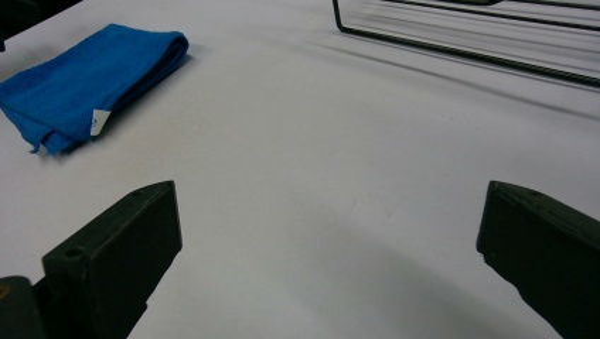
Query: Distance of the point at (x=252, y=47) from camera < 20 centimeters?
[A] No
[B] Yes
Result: [A] No
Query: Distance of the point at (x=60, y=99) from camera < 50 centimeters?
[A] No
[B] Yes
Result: [B] Yes
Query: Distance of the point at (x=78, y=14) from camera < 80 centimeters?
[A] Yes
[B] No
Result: [A] Yes
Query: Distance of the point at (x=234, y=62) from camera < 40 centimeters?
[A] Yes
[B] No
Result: [A] Yes
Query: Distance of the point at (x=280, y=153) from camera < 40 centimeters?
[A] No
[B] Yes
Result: [B] Yes
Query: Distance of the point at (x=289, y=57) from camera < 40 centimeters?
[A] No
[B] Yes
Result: [B] Yes
